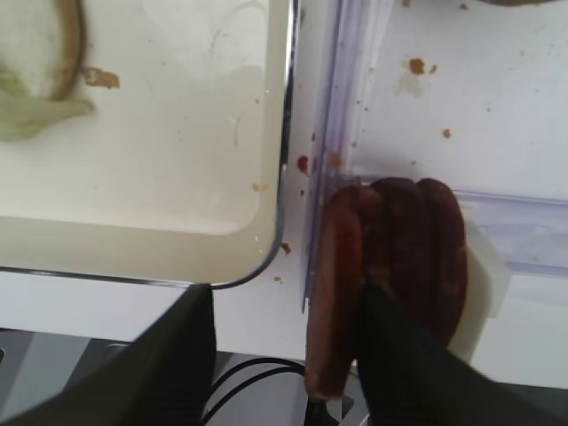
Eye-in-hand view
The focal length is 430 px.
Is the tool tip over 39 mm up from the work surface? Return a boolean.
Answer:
true
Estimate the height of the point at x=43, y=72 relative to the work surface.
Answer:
about 17 mm
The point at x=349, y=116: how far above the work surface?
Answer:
about 0 mm
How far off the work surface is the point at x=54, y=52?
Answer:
about 16 mm
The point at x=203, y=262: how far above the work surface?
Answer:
about 16 mm
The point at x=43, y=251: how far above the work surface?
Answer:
about 17 mm
